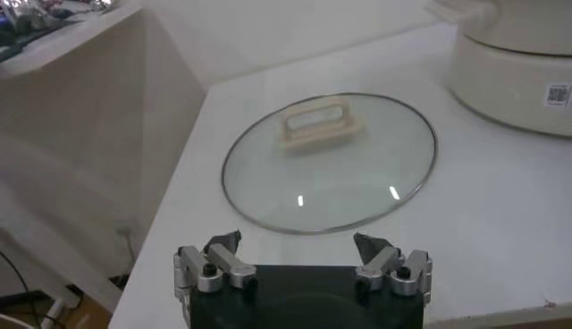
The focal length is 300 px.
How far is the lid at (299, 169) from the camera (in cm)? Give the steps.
Physical span ≈ 27.2 cm
Opposite edges: (223, 189), (435, 136)
Span in pixels = sqrt((435 - 223)^2 + (189 - 136)^2) = 219 px
Depth = focal length * physical span / span in pixels = 300 * 27.2 / 219 = 37.3 cm
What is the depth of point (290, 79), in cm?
59.8
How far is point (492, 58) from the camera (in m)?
0.310
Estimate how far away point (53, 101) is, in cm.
72.6
